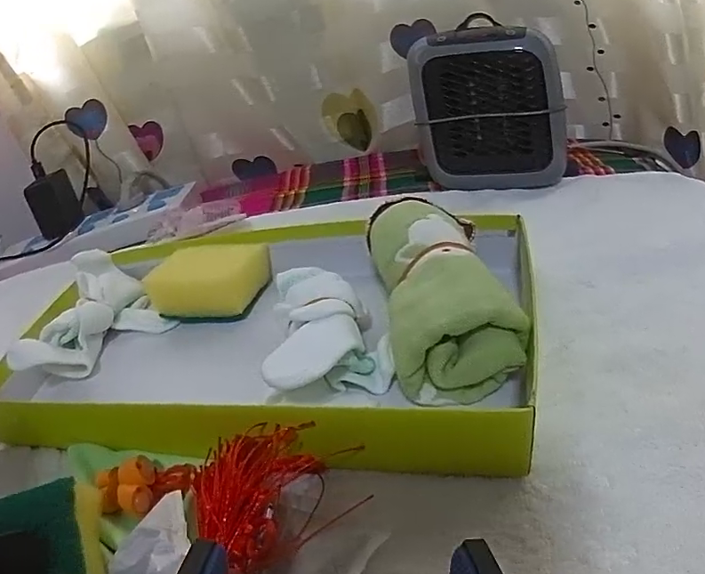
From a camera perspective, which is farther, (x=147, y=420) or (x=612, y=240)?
(x=612, y=240)

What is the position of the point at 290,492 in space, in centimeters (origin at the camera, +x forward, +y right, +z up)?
(17.2, -2.1, -6.8)

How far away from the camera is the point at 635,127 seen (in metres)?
0.522

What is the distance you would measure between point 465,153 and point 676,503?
32.2 cm

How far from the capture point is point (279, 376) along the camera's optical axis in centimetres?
19.0

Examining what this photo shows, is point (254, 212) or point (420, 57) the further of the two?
point (254, 212)

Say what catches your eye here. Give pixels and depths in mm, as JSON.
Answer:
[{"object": "red tassel", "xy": [249, 529], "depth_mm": 151}]

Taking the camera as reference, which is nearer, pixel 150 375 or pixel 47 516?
pixel 47 516

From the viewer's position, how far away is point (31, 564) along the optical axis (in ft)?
0.444

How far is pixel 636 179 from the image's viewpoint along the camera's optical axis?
1.342 ft

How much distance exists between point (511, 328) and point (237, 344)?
0.143m

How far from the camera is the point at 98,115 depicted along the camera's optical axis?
20.50 inches

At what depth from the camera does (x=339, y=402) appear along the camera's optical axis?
0.696 feet

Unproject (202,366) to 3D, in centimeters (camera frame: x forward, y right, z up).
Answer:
(26.8, -7.6, -3.9)

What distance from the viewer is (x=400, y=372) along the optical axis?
0.205 metres

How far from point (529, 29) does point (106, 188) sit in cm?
46.1

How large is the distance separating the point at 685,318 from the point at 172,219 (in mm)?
403

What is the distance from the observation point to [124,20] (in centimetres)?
50.2
